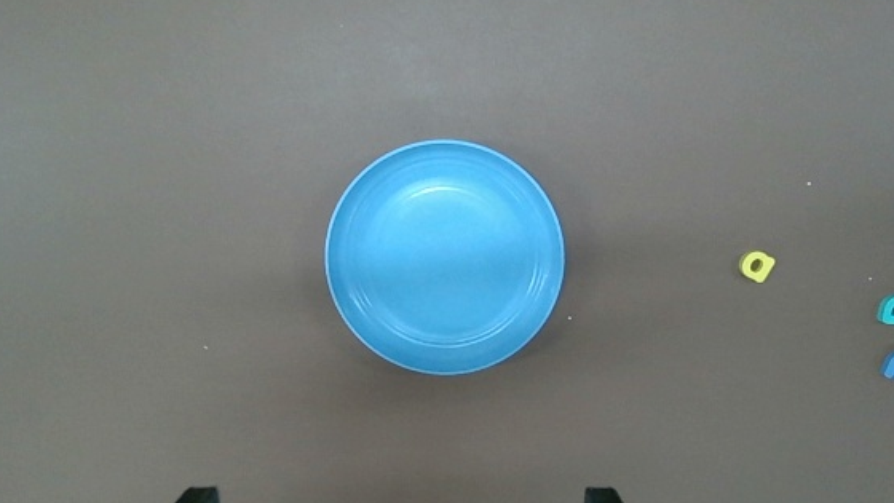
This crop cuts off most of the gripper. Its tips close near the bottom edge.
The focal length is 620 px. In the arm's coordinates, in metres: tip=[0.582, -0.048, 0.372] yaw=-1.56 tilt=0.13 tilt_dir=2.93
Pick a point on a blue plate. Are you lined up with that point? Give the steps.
Blue plate: pixel (446, 248)
Where the gripper would land: (442, 245)
Gap right in the image ≈ 0.002 m
Gap up in the image ≈ -0.002 m
Image right, in the arm's axes = (cos(yaw), sin(yaw)) = (cos(-1.56), sin(-1.56)) = (0.011, -1.000)
Image up, in the arm's axes = (-sin(yaw), cos(yaw)) = (1.000, 0.011)
Move = gap right × image right + gap up × image up = 0.002 × (0.011, -1.000) + (-0.002) × (1.000, 0.011) = (-0.002, -0.002) m
Goal = tip + move = (0.582, -0.048) + (-0.002, -0.002) = (0.580, -0.050) m
Distance to move = √((-0.002)² + (-0.002)²) = 0.003 m
Lined up (within 0.02 m)? 0.003 < 0.02, so yes
